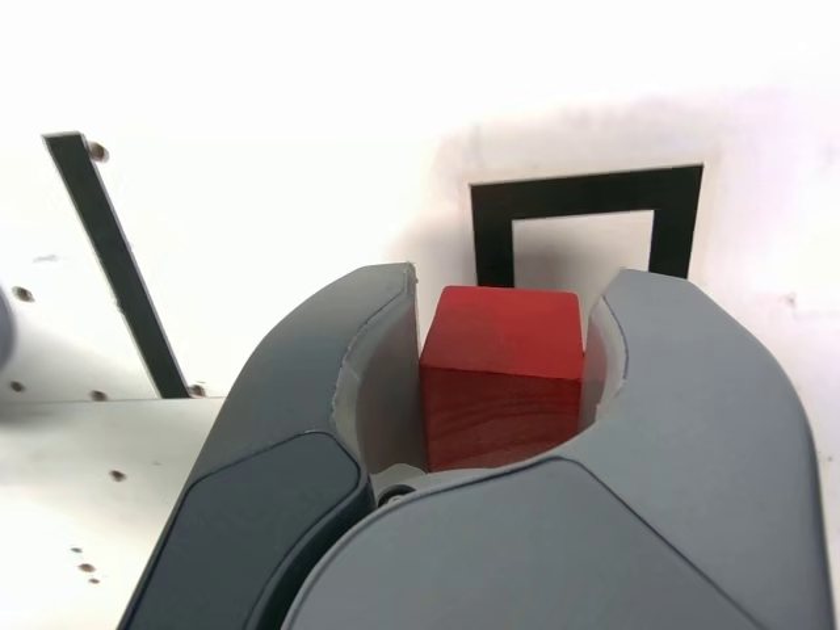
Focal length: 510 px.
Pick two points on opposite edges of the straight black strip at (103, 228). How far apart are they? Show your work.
Actual size ≈ 14.8 cm
Edge pixels: (61, 134), (179, 396)
Size in the image = √((179 - 61)² + (396 - 134)²) = 287 px
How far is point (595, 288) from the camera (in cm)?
24.3
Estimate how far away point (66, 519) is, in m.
0.364
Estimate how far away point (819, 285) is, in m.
0.232
